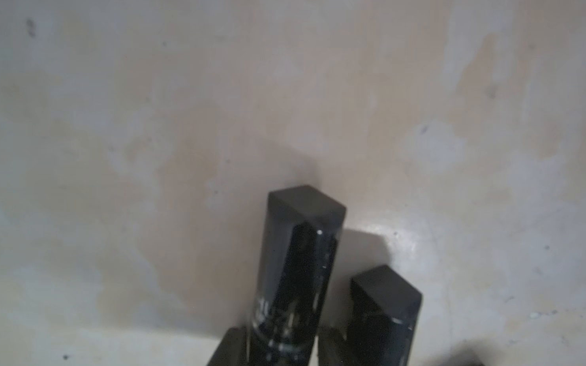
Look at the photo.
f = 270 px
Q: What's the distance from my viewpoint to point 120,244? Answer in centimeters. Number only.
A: 7.4
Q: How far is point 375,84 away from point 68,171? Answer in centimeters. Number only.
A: 8.1
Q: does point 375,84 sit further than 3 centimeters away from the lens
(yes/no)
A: yes
